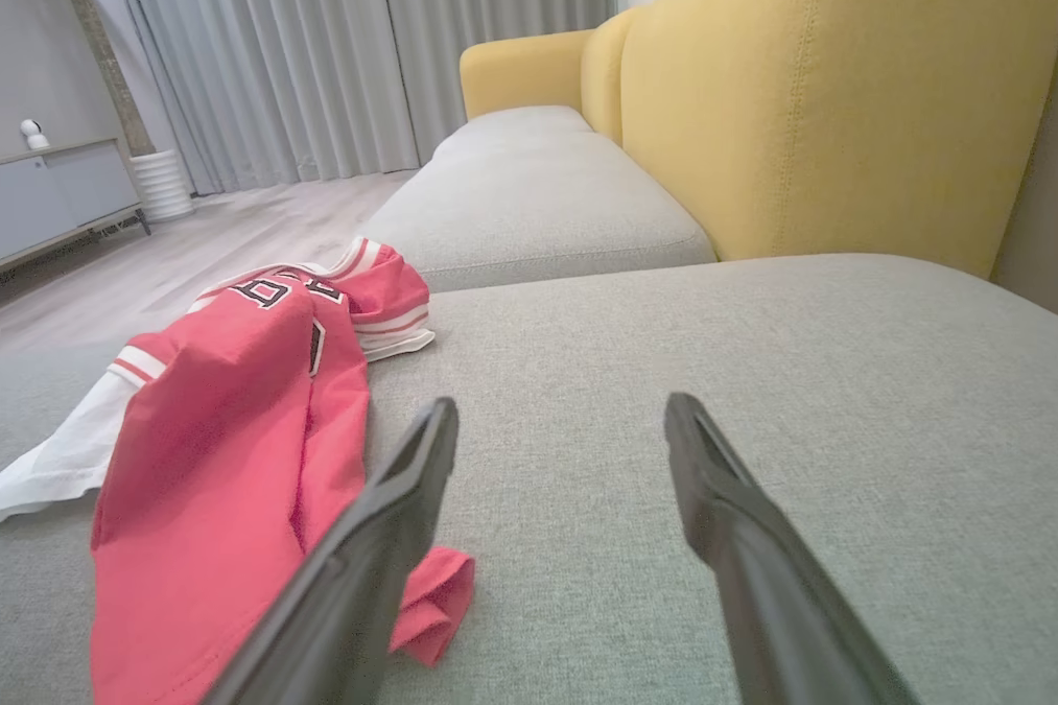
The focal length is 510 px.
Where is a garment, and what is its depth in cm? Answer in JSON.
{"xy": [229, 414], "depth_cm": 24.7}
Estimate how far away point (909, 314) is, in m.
0.35
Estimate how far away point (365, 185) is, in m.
3.30
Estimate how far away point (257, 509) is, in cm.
19.8
